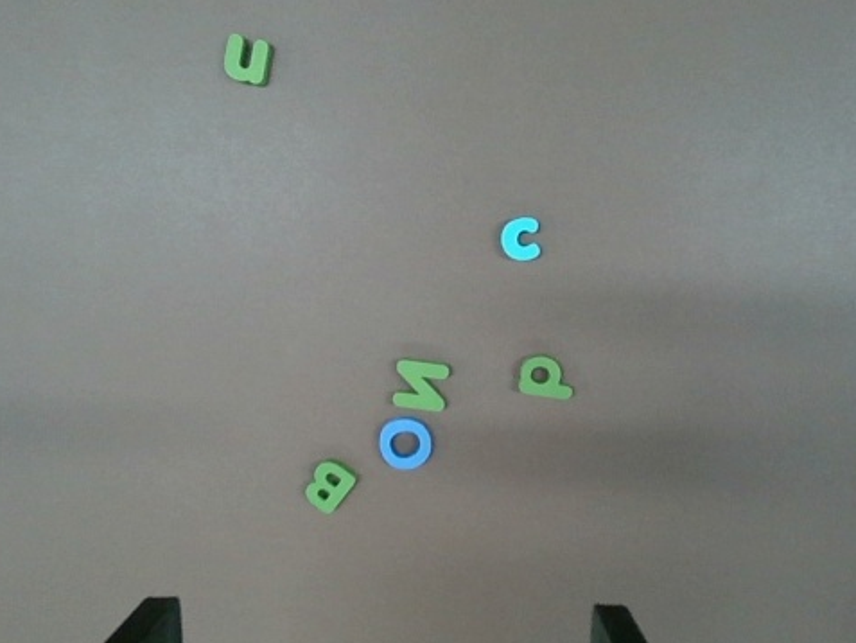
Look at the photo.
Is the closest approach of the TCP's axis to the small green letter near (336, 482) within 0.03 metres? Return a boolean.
false

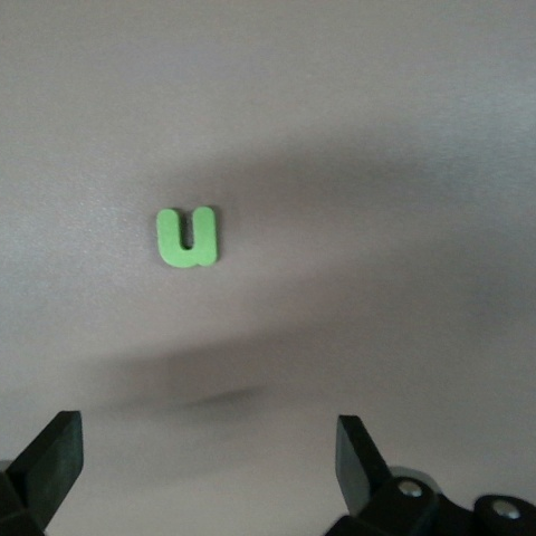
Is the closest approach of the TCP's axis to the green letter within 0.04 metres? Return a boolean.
false

